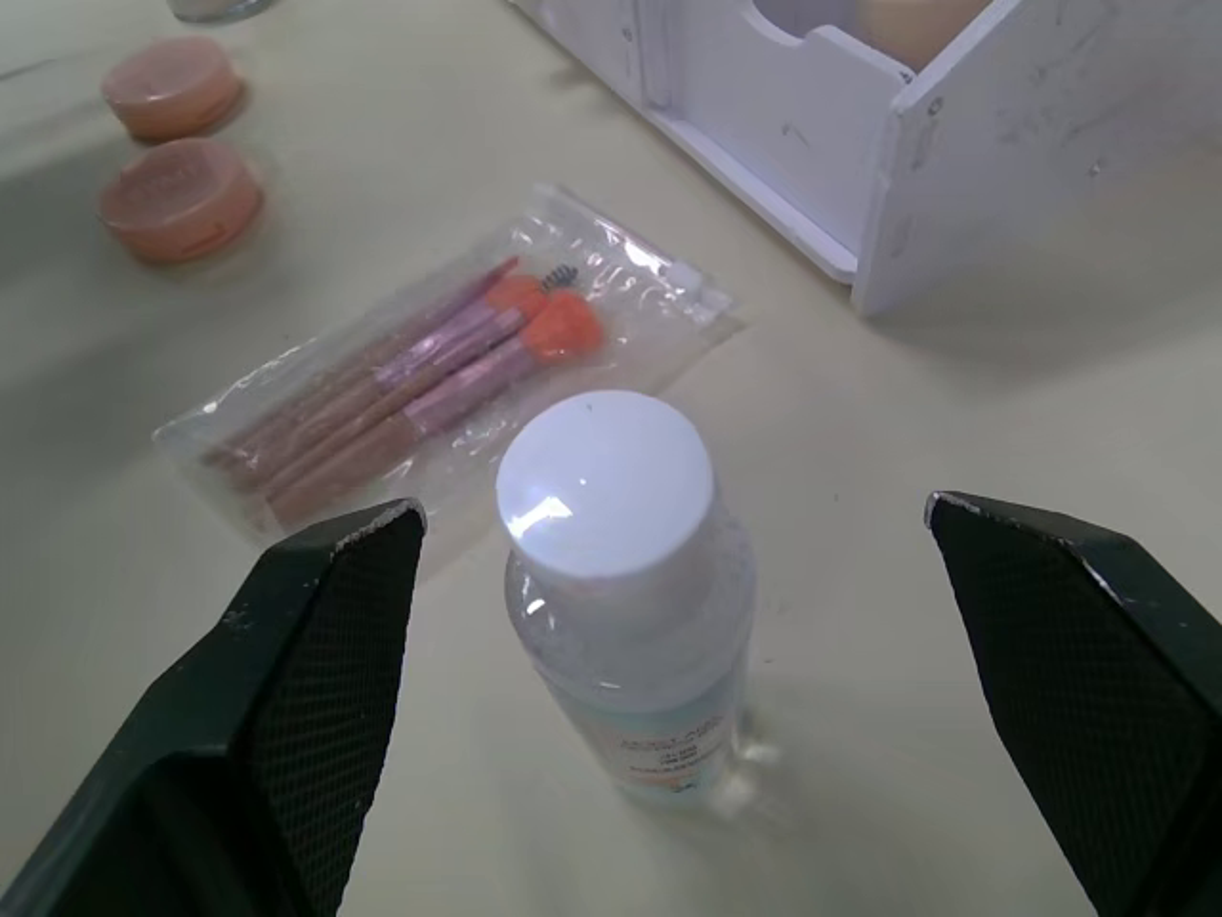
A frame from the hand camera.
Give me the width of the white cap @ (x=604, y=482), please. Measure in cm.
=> I'd estimate 2.1 cm.
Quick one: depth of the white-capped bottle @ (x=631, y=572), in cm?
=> Approximately 7.1 cm.
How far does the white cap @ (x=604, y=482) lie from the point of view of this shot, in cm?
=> Around 7.6 cm.
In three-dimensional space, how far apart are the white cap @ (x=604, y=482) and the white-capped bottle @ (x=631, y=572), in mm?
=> They're about 10 mm apart.
